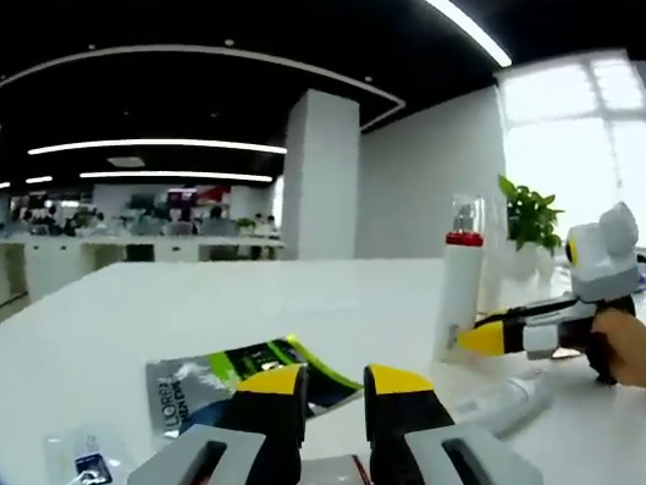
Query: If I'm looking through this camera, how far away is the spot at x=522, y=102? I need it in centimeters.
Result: 168.4 centimeters.
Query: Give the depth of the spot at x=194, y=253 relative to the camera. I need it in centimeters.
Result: That's 202.8 centimeters.
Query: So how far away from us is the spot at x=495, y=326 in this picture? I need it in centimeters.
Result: It's about 17.6 centimeters away.
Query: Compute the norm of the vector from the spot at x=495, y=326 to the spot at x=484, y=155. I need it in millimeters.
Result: It comes to 2649 millimeters.
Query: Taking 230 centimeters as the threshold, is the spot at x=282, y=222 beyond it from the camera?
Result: yep
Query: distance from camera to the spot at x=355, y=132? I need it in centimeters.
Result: Roughly 299.1 centimeters from the viewpoint.
